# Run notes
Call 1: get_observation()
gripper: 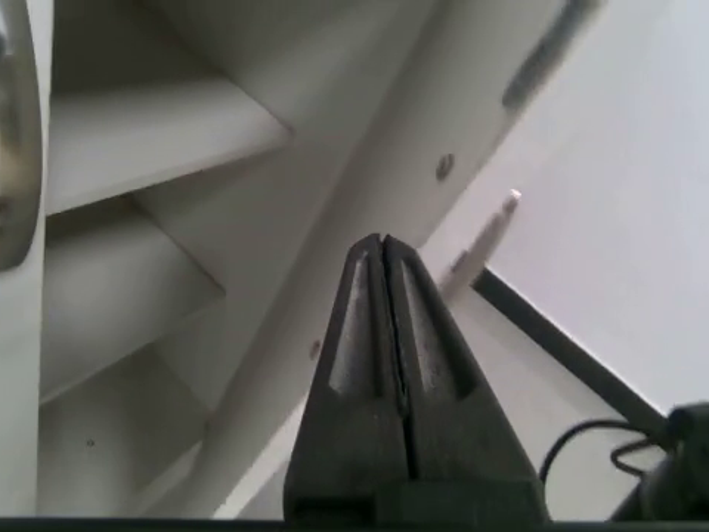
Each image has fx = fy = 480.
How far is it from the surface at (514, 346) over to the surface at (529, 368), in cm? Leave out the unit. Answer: 5.9
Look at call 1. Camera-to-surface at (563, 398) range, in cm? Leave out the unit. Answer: 105.3
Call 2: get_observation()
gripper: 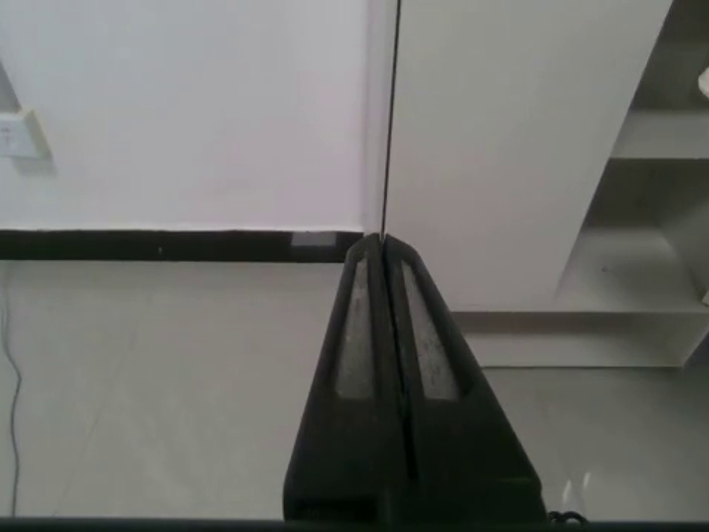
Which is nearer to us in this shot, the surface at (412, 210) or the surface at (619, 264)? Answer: surface at (412, 210)
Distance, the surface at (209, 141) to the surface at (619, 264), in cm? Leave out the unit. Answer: 62.1
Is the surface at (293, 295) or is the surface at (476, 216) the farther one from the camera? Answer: surface at (293, 295)
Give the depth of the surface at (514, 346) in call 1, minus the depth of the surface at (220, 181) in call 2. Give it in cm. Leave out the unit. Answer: 35.4
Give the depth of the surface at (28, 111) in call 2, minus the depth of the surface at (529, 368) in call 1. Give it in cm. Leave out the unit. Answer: -41.1
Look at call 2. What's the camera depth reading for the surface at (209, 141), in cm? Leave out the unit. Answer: 71.5
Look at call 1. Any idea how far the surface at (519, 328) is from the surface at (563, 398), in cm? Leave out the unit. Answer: 17.6
